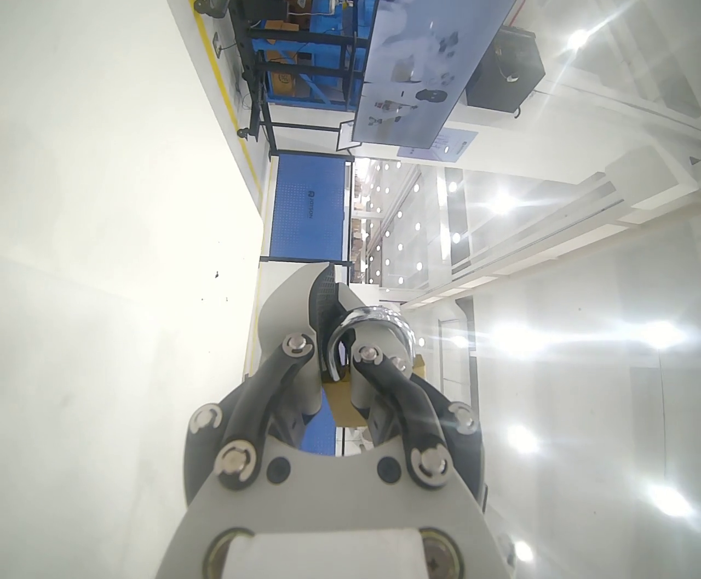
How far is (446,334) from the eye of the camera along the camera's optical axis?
6.23m

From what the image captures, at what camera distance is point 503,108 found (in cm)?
294.2

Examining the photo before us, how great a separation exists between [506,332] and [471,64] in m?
4.67

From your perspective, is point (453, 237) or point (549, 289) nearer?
point (549, 289)

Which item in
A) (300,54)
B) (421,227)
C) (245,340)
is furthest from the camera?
(421,227)

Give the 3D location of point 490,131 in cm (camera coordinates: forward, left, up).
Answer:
(309.4, -184.3, 191.4)

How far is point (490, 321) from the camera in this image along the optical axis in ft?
17.59

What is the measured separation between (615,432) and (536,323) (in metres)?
1.93

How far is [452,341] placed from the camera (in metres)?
6.06

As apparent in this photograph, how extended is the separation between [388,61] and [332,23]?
3.089 ft

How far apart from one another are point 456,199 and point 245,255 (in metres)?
6.18

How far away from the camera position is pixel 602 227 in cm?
435.8

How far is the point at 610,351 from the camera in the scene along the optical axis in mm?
3600

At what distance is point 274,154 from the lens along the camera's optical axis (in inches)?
138.52

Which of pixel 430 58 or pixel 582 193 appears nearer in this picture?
pixel 430 58

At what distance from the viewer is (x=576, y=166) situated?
357.4 centimetres

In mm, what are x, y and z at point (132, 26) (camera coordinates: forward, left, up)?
(181, 164, 206)

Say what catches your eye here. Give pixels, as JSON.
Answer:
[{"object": "steel shackle", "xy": [375, 318]}]
